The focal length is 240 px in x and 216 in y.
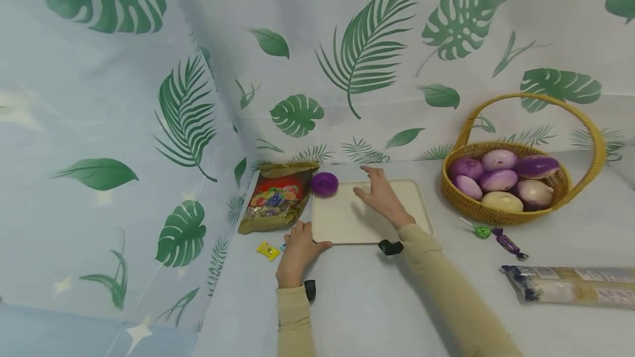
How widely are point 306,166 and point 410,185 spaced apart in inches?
12.36

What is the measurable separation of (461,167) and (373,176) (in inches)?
9.85

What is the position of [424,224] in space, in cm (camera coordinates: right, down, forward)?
(29.3, 12.9, 60.3)

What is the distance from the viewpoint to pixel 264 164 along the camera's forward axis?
2.741 ft

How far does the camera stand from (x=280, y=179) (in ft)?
2.378

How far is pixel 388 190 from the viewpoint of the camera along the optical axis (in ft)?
1.834

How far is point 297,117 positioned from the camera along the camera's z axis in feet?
2.138

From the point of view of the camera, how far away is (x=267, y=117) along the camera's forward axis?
25.40 inches

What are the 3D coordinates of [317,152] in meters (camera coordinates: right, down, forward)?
(0.032, -0.095, 0.772)

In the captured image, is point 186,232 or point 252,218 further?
point 252,218

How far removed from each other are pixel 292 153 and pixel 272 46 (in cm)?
35.1

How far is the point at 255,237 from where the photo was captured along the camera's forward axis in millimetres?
665

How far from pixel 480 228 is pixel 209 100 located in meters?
0.669

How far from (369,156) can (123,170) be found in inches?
24.89

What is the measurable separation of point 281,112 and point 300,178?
0.701 feet

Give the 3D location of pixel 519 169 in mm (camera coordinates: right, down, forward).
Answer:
(515, -25, 583)

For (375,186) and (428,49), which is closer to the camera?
(428,49)

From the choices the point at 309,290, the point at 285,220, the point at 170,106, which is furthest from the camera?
the point at 285,220

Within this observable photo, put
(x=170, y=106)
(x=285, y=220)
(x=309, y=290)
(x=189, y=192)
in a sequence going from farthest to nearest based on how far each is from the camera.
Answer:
1. (x=285, y=220)
2. (x=309, y=290)
3. (x=189, y=192)
4. (x=170, y=106)

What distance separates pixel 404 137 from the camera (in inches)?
26.61

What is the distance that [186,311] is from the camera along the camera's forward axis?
485 millimetres

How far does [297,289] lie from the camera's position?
468 millimetres

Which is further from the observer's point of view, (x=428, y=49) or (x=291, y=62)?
(x=291, y=62)
